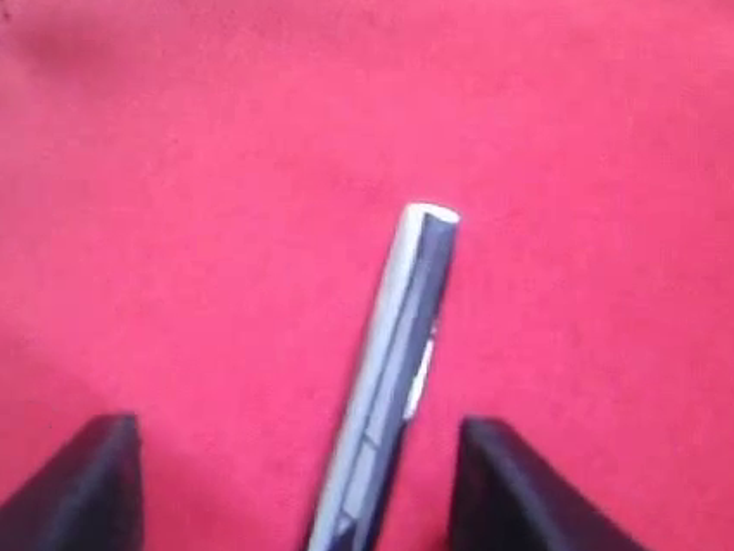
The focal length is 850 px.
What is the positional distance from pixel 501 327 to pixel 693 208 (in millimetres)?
38

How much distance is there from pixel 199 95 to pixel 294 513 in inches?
2.86

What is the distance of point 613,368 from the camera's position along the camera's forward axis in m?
0.135

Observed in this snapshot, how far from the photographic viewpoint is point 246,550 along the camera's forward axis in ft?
0.408

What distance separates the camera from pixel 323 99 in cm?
14.9

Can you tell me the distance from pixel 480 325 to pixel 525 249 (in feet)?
0.050

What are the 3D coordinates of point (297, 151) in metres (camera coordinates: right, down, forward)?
(-0.012, -0.021, 0.145)

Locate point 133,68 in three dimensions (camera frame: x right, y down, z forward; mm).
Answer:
(-41, -37, 148)

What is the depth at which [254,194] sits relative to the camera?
0.143 meters

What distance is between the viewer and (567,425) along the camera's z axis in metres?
0.132

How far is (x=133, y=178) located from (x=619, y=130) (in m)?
0.083

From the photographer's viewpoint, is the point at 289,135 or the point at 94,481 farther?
the point at 289,135

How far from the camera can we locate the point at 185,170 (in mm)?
143

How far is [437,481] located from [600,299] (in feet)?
0.128

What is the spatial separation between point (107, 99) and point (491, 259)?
7.2cm

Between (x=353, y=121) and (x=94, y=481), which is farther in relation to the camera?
(x=353, y=121)

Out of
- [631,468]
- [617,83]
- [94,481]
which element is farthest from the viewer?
[617,83]

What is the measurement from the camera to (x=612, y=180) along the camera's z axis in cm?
14.6

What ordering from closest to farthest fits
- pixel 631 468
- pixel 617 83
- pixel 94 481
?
pixel 94 481, pixel 631 468, pixel 617 83

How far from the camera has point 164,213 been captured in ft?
0.461

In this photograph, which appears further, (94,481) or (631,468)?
(631,468)

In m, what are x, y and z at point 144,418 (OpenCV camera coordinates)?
(-0.034, 0.022, 0.130)

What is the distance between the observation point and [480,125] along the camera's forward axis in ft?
0.487
